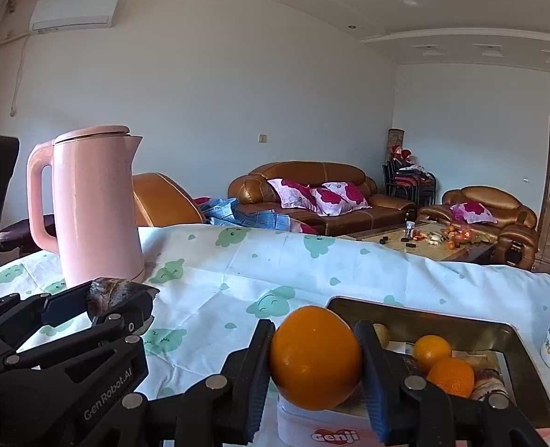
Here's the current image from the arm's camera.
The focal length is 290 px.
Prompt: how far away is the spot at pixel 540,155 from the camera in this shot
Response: 2.571 metres

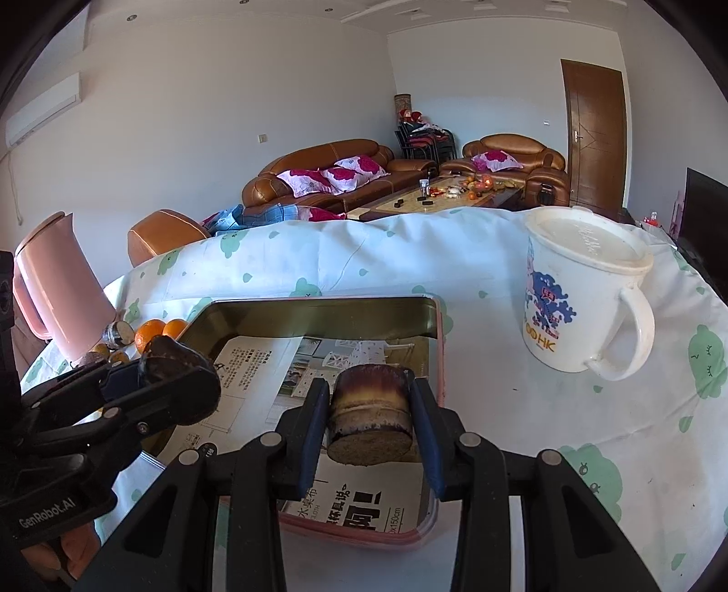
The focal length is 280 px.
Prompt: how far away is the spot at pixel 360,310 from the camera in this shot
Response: 0.206 metres

